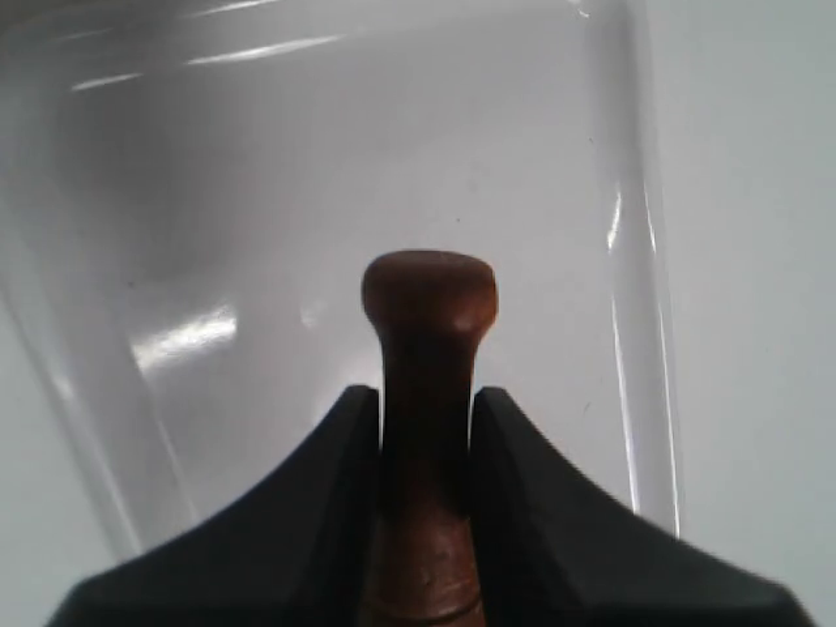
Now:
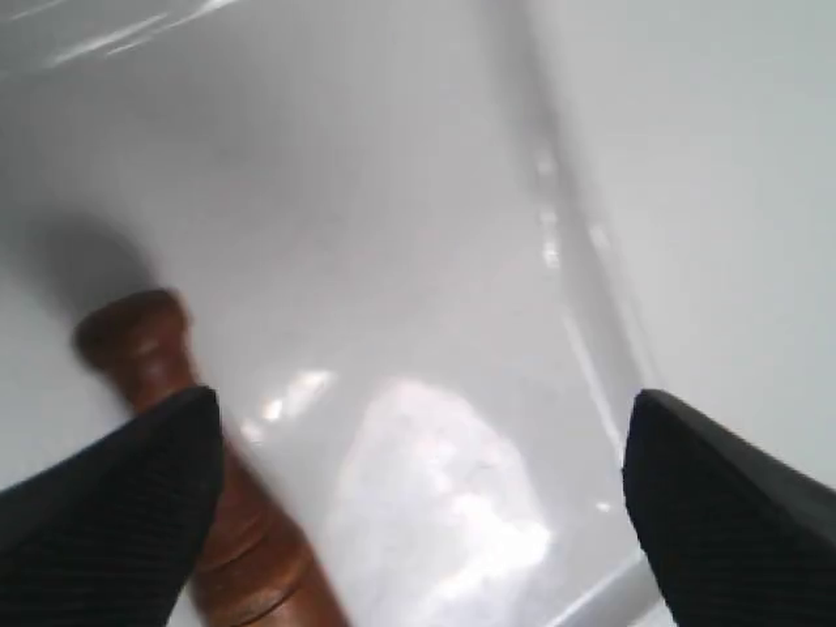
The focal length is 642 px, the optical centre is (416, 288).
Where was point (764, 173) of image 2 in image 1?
[791, 249]
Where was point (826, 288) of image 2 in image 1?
[810, 356]
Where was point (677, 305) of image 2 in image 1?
[697, 346]
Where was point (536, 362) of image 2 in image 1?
[579, 371]
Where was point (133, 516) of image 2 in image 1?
on the gripper
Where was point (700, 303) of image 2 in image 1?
[714, 348]
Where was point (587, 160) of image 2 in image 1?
[665, 209]
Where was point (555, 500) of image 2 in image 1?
hidden
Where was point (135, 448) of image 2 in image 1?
on the gripper
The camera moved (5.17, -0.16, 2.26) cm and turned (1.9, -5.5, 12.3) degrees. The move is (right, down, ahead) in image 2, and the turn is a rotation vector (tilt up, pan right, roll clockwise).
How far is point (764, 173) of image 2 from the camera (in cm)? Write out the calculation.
In image 1: (791, 249)
Lens distortion: small
With the camera's turn undone = (791, 249) rotated by (-1.9, 5.5, -12.3) degrees = (861, 178)
Disparity in x = 861 − 764 = 97 px
Pixels from centre = 861 − 416 = 445 px
Depth = (focal length × move right − pixels from centre × move ahead) / disparity = (642 × 5.17 − 445 × 2.26) / 97 = (3319.14 − 1005.7) / 97 = 2313.44 / 97 = 23.8 cm
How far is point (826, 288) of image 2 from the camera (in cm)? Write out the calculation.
In image 1: (810, 356)
Lens distortion: small
With the camera's turn undone = (810, 356) rotated by (-1.9, 5.5, -12.3) degrees = (909, 284)
Disparity in x = 909 − 826 = 83 px
Pixels from centre = 909 − 416 = 493 px
Depth = (focal length × move right − pixels from centre × move ahead) / disparity = (642 × 5.17 − 493 × 2.26) / 83 = (3319.14 − 1114.18) / 83 = 2204.96 / 83 = 26.6 cm
